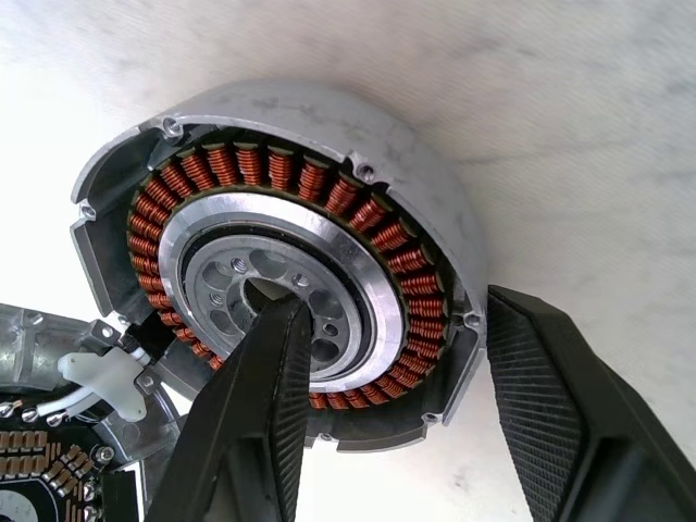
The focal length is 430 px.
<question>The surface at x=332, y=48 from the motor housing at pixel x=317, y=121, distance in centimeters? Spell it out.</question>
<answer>two centimetres</answer>
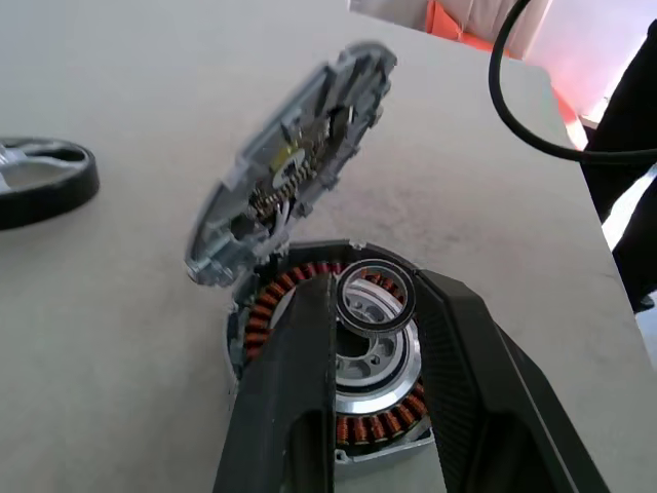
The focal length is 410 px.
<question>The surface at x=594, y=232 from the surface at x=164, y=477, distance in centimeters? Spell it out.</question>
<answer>twenty-eight centimetres</answer>
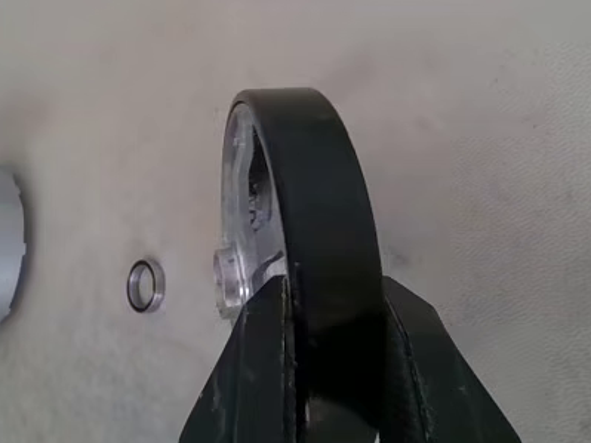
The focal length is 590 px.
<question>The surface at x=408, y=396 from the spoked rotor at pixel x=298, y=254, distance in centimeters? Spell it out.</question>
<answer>two centimetres</answer>
